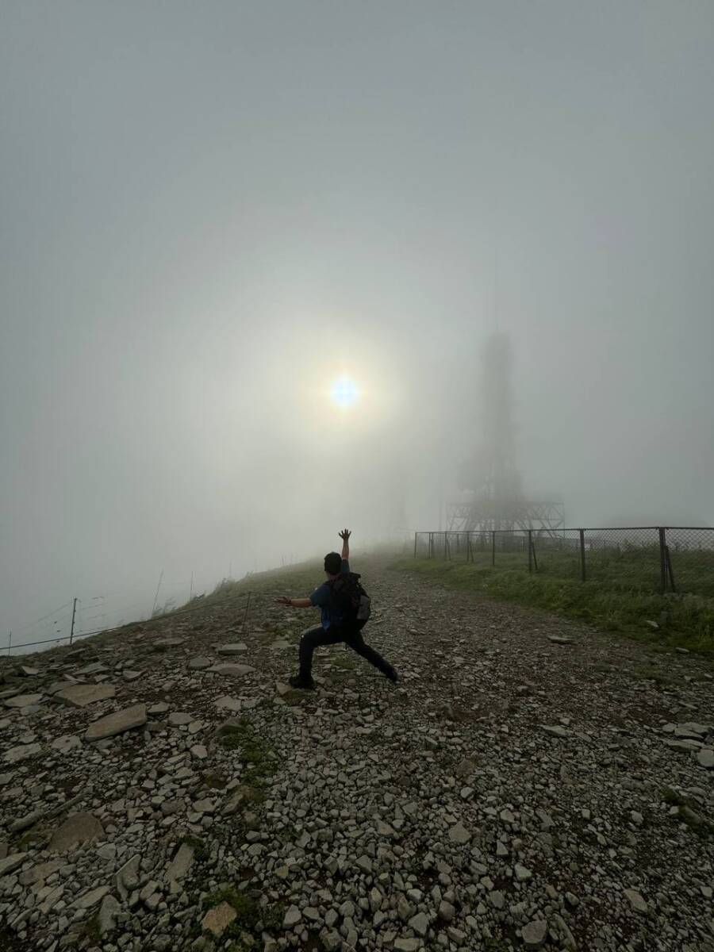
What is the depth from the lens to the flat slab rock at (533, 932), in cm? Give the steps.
Edges: (536, 919), (536, 949)
Actual size across the view ≈ 22.0 cm
Apparent size = 949 - 919 = 30 px
Focal length ≈ 370 px
Distance from the camera = focal length · actual size / apparent size = 370 · 22.0 / 30 = 271.3 cm
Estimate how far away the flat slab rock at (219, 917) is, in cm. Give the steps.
Edges: (229, 904), (204, 932)
Actual size across the view ≈ 27.9 cm
Apparent size = √((229 - 204)² + (932 - 904)²) = 38 px
Distance from the camera = focal length · actual size / apparent size = 370 · 27.9 / 38 = 271.7 cm
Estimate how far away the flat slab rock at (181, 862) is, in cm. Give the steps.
Edges: (191, 845), (171, 882)
Actual size across the view ≈ 36.8 cm
Apparent size = √((191 - 171)² + (882 - 845)²) = 42 px
Distance from the camera = focal length · actual size / apparent size = 370 · 36.8 / 42 = 324.2 cm
